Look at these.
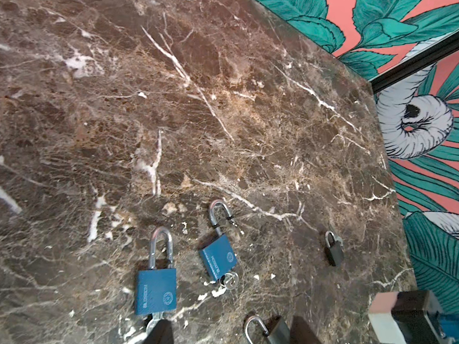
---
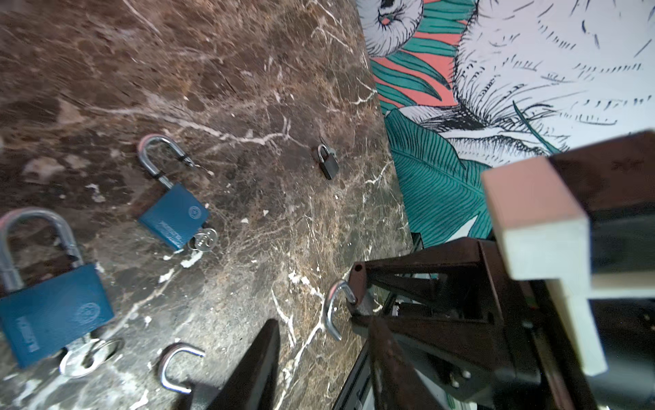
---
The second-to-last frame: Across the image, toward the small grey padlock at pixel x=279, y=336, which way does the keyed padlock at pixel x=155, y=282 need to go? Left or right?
right
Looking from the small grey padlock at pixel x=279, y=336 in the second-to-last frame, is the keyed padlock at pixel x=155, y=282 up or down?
up
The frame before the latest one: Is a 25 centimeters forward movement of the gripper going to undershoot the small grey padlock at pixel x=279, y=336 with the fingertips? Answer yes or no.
no
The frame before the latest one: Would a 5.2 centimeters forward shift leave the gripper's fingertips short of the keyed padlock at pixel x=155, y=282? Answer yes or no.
yes
